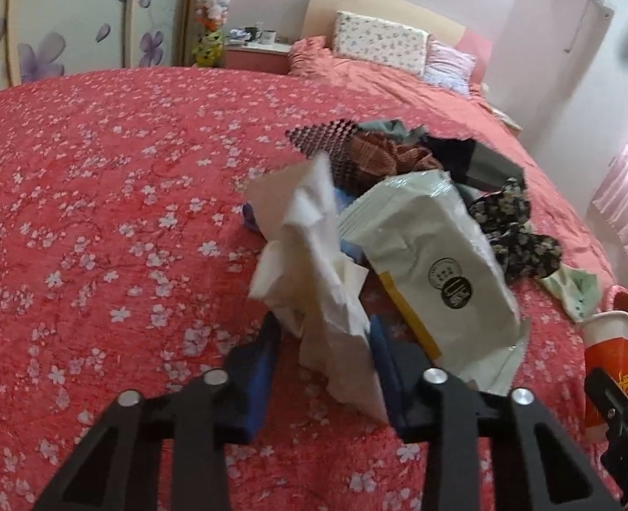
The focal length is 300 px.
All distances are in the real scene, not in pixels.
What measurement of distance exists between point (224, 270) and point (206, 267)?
1.1 centimetres

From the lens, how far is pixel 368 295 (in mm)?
168

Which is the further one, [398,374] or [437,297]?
[437,297]

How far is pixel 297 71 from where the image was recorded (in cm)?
125.6

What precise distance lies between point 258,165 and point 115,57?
1457mm

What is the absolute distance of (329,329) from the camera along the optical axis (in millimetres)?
100

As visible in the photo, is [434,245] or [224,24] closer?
[434,245]

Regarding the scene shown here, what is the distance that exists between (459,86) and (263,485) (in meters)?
2.348

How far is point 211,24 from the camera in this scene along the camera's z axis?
145.6cm

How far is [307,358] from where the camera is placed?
123 mm

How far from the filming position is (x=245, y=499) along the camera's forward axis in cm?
8.8

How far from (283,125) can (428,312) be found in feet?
0.750

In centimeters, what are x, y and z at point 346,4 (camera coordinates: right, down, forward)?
(19.4, -167.7, 146.9)

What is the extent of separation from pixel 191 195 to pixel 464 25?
254.6 centimetres

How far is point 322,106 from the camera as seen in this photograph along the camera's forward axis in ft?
1.101

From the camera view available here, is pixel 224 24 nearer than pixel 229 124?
No

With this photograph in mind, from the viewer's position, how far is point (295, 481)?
98 millimetres

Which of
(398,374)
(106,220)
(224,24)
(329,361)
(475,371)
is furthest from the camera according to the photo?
(224,24)

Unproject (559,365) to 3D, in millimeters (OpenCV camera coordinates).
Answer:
(188, 86, 160)

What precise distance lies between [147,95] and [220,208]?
0.769 ft

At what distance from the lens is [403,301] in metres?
0.147

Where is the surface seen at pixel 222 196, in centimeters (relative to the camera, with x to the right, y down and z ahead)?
(-6.3, -4.0, 19.6)

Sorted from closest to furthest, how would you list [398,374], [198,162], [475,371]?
[398,374], [475,371], [198,162]
